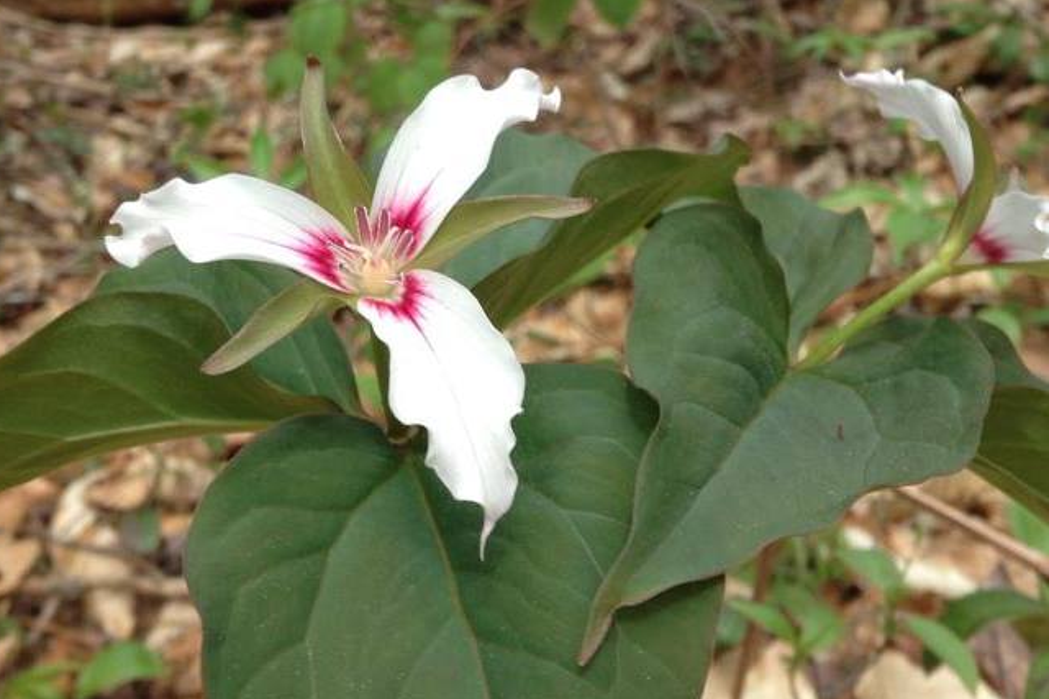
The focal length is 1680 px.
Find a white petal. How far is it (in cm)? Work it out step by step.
Position in the image: (453, 384)
Endpoints: (410, 273), (499, 516)
Size in the image = √((499 − 410)² + (516 − 273)²) = 259 px
True size ≈ 3.2 cm
Depth = focal length × true size ÷ size in the image = 1680 × 3.2 ÷ 259 = 20.8 cm
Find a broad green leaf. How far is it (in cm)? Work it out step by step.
Position in the image: (767, 411)
Endpoints: (640, 466), (961, 325)
Size in the image = √((961 − 640)² + (466 − 325)²) = 351 px
True size ≈ 4.5 cm
Depth = focal length × true size ÷ size in the image = 1680 × 4.5 ÷ 351 = 21.5 cm
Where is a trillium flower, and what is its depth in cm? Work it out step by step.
Position in the image: (381, 263)
Endpoints: (227, 174), (522, 397)
Size in the image = √((522 − 227)² + (397 − 174)²) = 370 px
True size ≈ 4.9 cm
Depth = focal length × true size ÷ size in the image = 1680 × 4.9 ÷ 370 = 22.2 cm
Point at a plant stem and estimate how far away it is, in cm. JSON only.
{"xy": [740, 686], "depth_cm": 29.6}
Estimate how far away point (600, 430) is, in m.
0.225
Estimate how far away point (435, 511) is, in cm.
22.4
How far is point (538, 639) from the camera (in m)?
0.208
